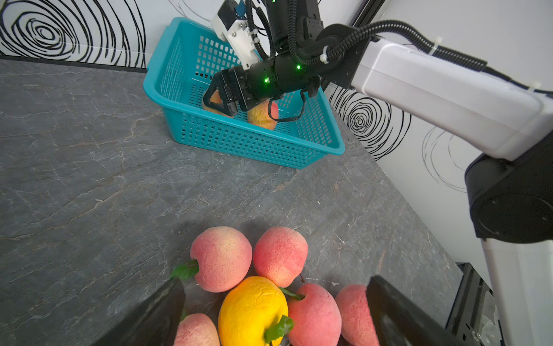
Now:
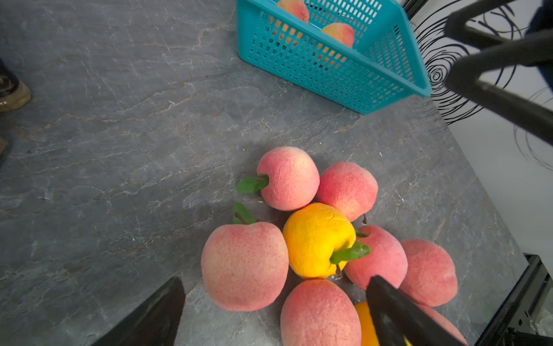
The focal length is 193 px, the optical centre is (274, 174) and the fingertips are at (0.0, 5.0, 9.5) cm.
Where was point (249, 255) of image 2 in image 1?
out of view
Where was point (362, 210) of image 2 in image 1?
[293, 275]
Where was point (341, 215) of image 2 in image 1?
[271, 288]
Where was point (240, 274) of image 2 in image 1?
out of view
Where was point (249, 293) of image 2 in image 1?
out of view
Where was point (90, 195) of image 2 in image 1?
out of view
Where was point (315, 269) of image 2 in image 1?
out of view
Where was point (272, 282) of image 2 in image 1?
out of view
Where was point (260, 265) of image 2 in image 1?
out of view
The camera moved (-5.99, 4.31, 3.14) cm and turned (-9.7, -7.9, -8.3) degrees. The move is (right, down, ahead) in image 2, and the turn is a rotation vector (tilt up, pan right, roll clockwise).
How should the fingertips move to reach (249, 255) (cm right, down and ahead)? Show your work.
Same point in image 1: out of view, so can't triangulate
Estimated depth: about 15.5 cm
Right of the camera: about -2.0 cm
Down from the camera: about 6.0 cm
Offset = (right, down, depth) - fingertips = (-2.0, 6.0, 15.5) - (0.0, 5.0, 9.5) = (-2.0, 1.0, 6.0) cm
Between the fingers? no
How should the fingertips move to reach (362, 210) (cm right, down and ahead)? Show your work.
Same point in image 1: (293, 275)
Lens distortion: small
With the camera's turn undone = (293, 275) rotated by (9.7, 7.9, 8.3) degrees = (306, 241)
Disparity in x = 306 - 362 = -56 px
Pixels from centre = 306 - 274 = 32 px
Depth = (focal length * move right - pixels from centre * move ahead) / disparity = (193 * (-5.99) - 32 * 3.14) / (-56) = (-1156.07 - 100.48) / (-56) = -1256.55 / (-56) = 22.4 cm
Right of the camera: about 10.2 cm
Down from the camera: about 3.8 cm
Offset = (right, down, depth) - fingertips = (10.2, 3.8, 22.4) - (0.0, 5.0, 9.5) = (10.2, -1.2, 12.9) cm
Between the fingers? no
